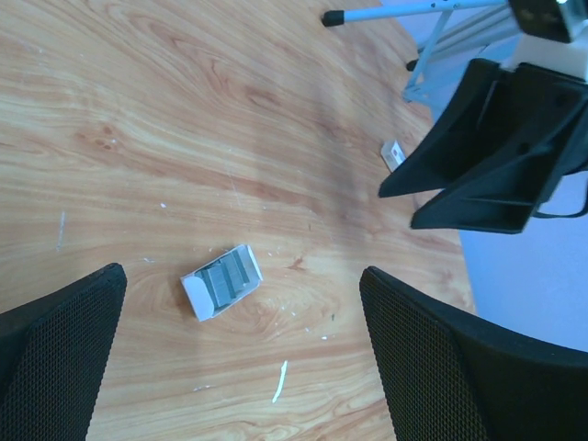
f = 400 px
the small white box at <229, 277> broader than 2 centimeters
yes
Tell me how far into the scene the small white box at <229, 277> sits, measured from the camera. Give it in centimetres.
27.6
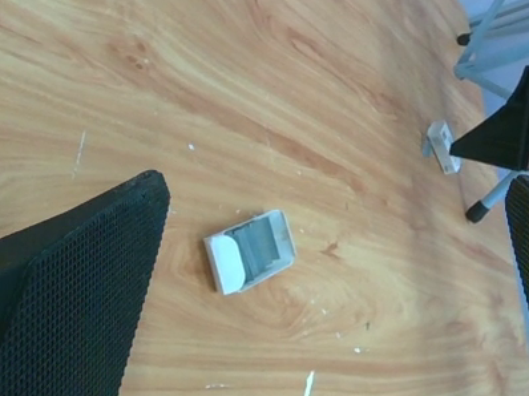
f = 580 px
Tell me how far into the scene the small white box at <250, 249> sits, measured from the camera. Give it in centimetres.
31.1
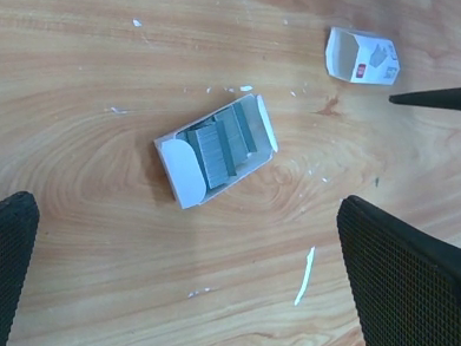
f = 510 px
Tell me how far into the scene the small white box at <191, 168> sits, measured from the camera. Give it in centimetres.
20.6
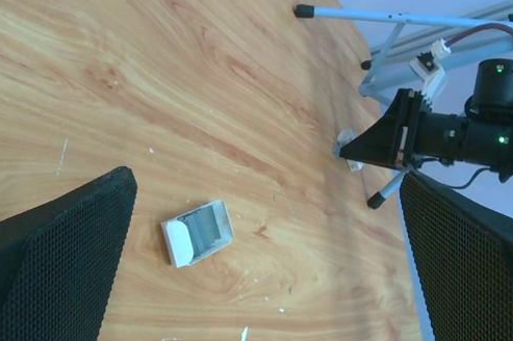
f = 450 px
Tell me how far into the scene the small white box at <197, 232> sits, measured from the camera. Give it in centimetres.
30.8
